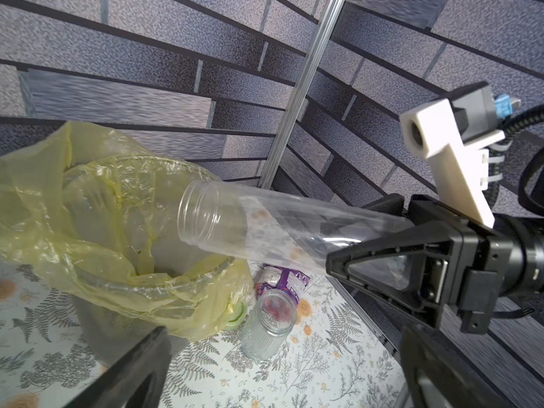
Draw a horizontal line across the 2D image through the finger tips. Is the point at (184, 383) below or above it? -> below
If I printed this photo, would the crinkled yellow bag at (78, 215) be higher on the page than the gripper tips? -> yes
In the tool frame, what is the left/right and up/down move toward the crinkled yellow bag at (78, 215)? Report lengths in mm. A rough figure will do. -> 244 left, 52 down
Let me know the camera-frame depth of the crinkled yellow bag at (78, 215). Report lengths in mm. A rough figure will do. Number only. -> 280
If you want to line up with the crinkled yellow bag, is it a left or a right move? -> left
